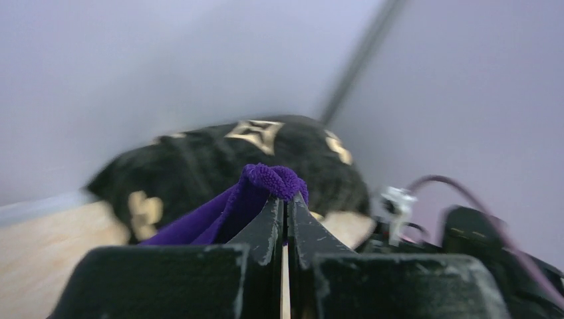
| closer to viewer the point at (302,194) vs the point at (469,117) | The point at (302,194) |
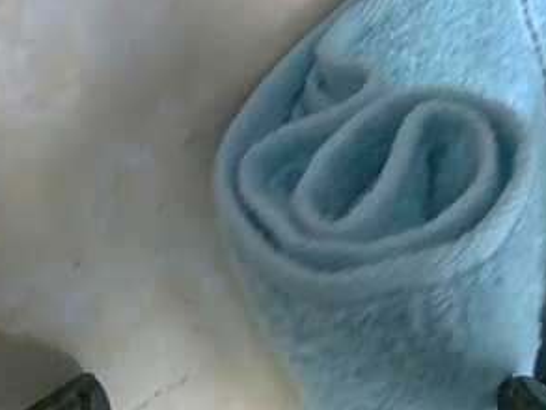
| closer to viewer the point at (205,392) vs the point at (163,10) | The point at (163,10) |
